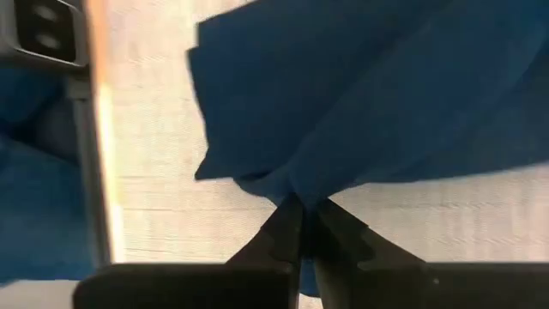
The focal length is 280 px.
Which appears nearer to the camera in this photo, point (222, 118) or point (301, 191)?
point (301, 191)

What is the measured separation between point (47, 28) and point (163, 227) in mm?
153

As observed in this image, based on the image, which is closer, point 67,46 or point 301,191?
point 301,191

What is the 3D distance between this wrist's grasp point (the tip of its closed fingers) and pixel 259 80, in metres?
0.09

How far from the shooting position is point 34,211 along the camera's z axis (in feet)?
1.39

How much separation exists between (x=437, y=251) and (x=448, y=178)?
0.04 metres

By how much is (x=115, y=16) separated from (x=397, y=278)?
0.796 ft

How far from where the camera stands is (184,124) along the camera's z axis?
0.637 ft

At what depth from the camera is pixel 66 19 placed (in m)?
0.19

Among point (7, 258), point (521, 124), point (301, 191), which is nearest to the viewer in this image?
point (301, 191)

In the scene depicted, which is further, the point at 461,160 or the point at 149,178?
the point at 149,178

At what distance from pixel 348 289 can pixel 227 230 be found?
5.53 inches

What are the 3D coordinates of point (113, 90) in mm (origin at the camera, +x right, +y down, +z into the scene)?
(-121, -49, 207)

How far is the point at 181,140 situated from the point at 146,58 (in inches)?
2.54

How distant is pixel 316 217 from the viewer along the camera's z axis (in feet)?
0.28

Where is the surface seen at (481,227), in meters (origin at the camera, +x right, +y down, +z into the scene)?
(0.116, 0.040, 0.155)

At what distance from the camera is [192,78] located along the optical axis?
18.6cm

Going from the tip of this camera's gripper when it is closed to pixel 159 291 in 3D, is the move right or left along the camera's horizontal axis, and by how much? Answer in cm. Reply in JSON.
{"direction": "left", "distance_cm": 2.5}

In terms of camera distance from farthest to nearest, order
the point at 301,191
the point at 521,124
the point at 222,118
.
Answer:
the point at 222,118
the point at 521,124
the point at 301,191

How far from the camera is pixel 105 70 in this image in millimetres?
208

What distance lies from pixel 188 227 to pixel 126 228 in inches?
2.12

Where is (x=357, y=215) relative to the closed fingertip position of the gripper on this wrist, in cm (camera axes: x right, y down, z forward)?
(4.0, 1.8, 6.1)

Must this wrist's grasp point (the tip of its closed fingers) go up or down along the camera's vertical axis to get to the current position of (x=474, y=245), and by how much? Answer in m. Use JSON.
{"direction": "down", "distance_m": 0.032}

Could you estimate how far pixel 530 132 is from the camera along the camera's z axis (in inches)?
5.38

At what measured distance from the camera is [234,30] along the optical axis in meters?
0.17

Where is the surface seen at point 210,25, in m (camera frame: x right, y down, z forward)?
(-0.041, -0.083, 0.175)

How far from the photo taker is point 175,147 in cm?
19.7
